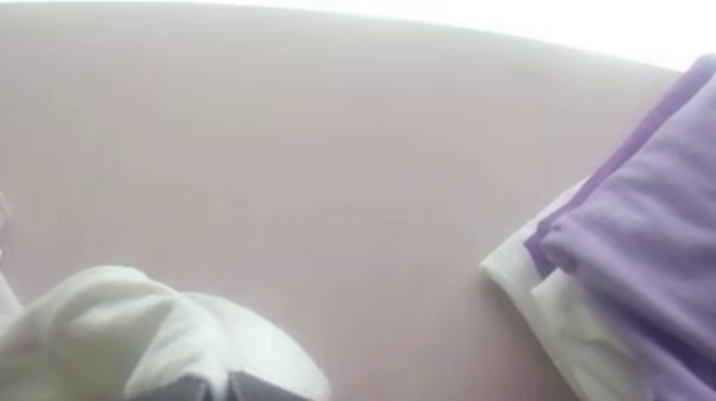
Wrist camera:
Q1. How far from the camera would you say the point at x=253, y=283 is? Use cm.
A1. approx. 37.3 cm

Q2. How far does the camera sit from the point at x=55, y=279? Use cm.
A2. approx. 38.0 cm

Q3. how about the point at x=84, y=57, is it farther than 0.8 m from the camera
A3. no

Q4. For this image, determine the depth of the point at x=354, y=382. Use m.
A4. approx. 0.336 m

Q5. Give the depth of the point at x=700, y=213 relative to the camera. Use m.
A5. approx. 0.227 m

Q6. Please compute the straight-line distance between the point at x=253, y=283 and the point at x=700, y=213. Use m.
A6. approx. 0.260 m

